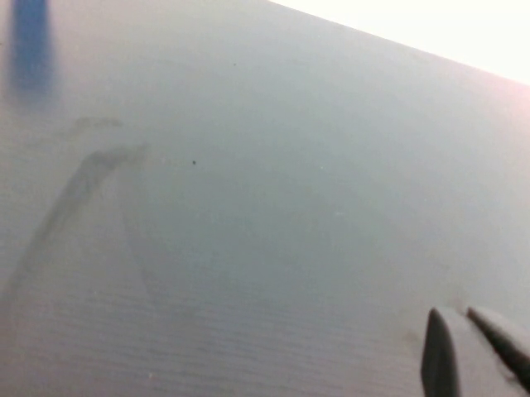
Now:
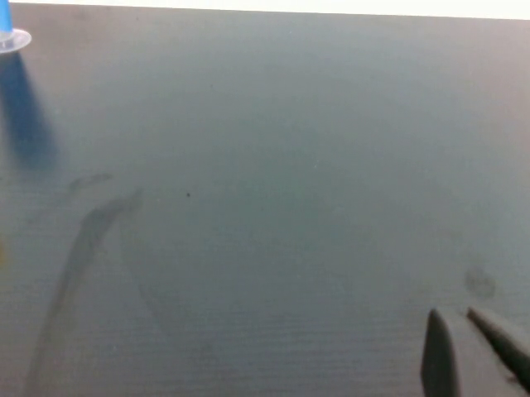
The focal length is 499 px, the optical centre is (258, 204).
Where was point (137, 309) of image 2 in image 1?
[124, 260]
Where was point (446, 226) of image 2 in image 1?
[437, 254]
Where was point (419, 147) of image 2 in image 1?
[423, 174]
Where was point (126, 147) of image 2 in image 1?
[139, 100]
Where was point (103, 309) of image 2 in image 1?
[90, 252]
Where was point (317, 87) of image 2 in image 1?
[336, 92]
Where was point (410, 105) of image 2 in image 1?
[420, 133]
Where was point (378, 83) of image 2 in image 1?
[393, 105]
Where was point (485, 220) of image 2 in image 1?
[474, 258]
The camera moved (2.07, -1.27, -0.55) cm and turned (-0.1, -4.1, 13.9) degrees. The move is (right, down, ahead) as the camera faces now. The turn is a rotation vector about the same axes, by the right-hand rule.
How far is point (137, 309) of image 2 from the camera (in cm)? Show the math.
Same point in image 1: (124, 260)
Lens distortion: small
With the camera's turn undone = (124, 260) rotated by (0.1, 4.1, -13.9) degrees = (178, 284)
Shift in x = 178 − 137 = 41 px
Pixels from centre = 178 − 258 = -80 px
Depth = (focal length × move right − pixels from centre × move ahead) / shift = (499 × 2.07 − (-80) × (-0.55)) / 41 = (1032.93 − 44) / 41 = 988.93 / 41 = 24.1 cm
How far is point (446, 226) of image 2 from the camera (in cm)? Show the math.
Same point in image 1: (437, 254)
Lens distortion: small
With the camera's turn undone = (437, 254) rotated by (0.1, 4.1, -13.9) degrees = (485, 204)
Shift in x = 485 − 446 = 39 px
Pixels from centre = 485 − 258 = 227 px
Depth = (focal length × move right − pixels from centre × move ahead) / shift = (499 × 2.07 − 227 × (-0.55)) / 39 = (1032.93 − (-124.85)) / 39 = 1157.78 / 39 = 29.7 cm
